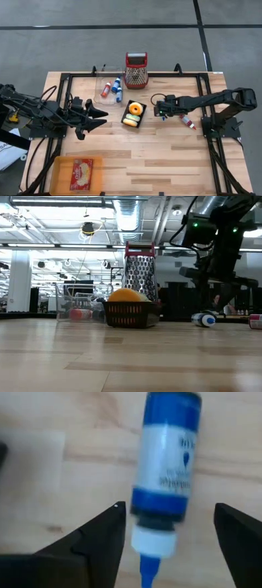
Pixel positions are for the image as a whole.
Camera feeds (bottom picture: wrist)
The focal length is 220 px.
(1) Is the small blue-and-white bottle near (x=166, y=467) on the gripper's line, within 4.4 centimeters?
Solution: yes
